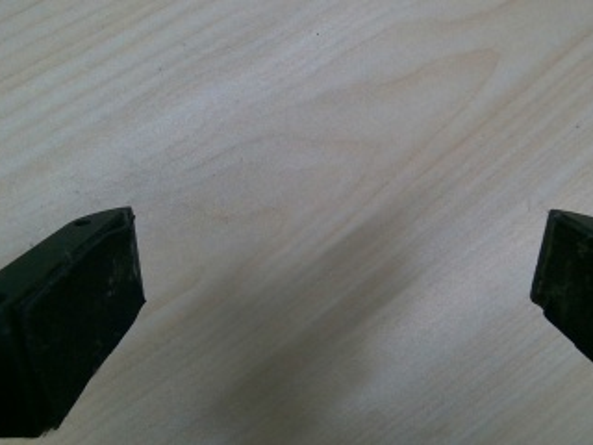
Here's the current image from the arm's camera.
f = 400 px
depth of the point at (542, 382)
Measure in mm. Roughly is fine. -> 132 millimetres.
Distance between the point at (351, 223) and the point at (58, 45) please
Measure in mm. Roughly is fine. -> 111 millimetres.
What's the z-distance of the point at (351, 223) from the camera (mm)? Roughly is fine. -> 133 millimetres.
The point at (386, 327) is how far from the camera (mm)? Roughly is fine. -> 131 millimetres.
